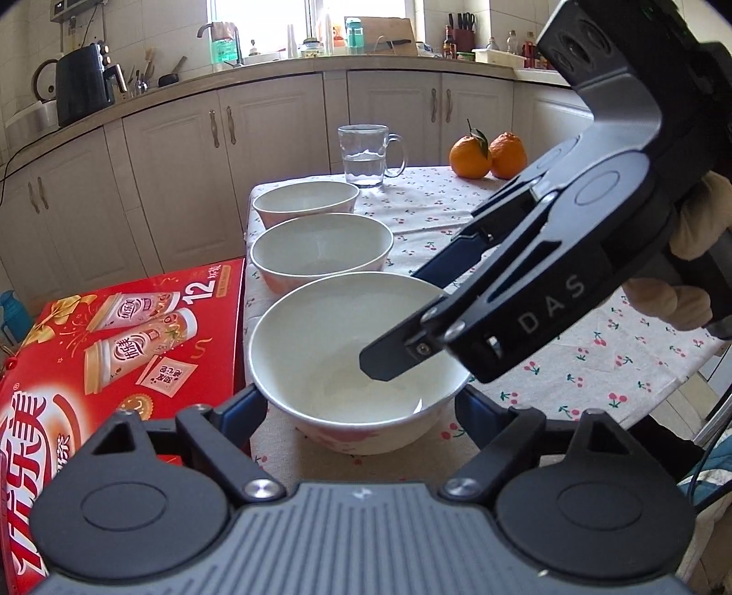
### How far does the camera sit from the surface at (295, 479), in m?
0.155 m.

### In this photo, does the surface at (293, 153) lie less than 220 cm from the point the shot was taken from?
Yep.

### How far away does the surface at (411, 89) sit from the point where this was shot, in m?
1.097 m.

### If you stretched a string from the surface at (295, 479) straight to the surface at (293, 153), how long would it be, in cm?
119.7 cm.

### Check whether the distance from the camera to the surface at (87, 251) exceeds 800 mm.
Yep.

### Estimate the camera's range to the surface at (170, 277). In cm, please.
37.7 cm.

